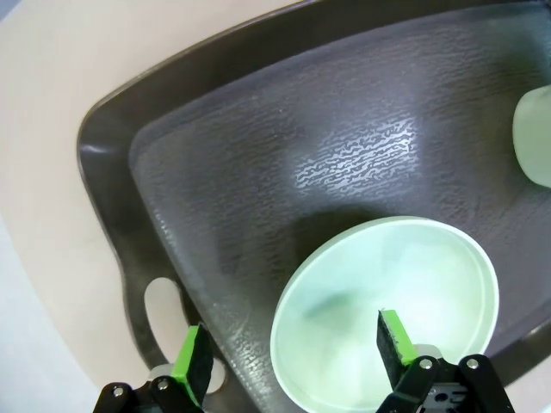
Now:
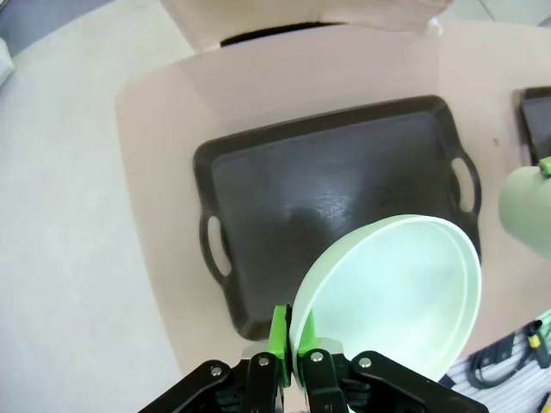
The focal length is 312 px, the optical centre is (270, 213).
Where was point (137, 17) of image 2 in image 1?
out of view
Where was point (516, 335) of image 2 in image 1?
out of view
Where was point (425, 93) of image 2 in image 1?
out of view
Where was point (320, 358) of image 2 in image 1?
on the gripper
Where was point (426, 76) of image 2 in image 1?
out of view
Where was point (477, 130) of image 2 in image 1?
out of view
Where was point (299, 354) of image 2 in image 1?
on the gripper
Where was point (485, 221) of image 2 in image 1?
out of view
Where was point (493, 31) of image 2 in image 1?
out of view
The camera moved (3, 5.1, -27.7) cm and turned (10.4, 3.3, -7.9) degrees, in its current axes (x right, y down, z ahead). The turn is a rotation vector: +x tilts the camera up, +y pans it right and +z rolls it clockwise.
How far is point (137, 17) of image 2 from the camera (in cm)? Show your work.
Same point in image 1: out of view, so can't triangulate
Estimated depth ≈ 119.3 cm
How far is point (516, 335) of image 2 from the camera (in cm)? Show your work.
Same point in image 1: out of view, so can't triangulate
Estimated depth ≈ 62.4 cm
